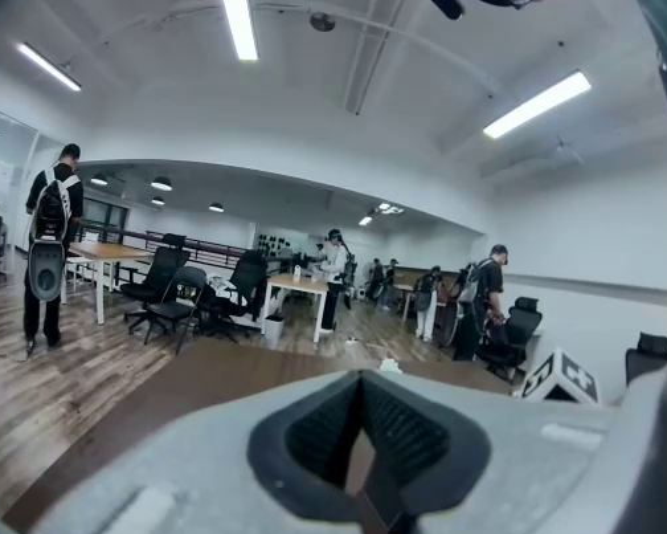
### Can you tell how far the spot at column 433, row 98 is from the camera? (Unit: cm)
205.5

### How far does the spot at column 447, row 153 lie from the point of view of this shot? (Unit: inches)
108.4

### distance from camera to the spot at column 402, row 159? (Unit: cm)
285.1

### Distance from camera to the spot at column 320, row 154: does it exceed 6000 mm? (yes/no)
no

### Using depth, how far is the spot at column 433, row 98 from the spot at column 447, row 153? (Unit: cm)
97.9

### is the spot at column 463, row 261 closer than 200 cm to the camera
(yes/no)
no

